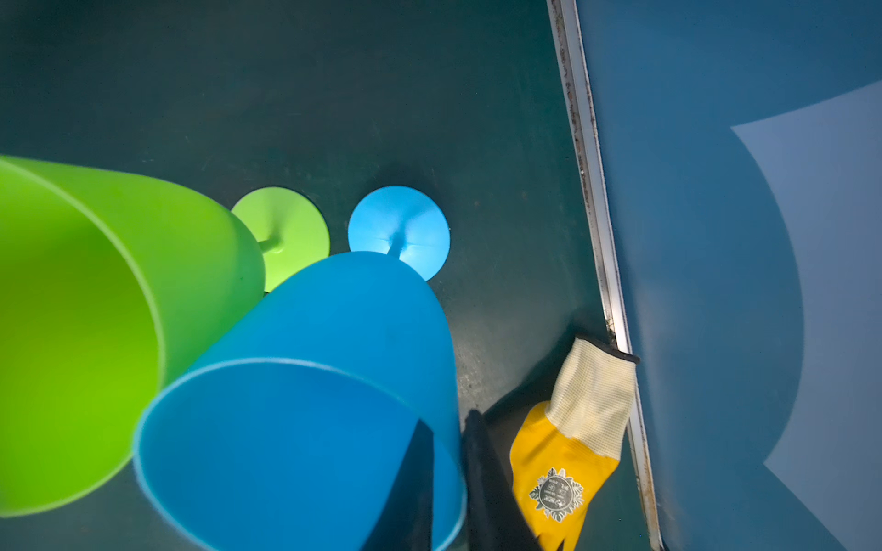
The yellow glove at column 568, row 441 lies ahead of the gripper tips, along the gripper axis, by 10.0 centimeters.
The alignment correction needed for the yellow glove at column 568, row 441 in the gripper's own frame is 10.0 centimeters to the right and 14.6 centimeters down.
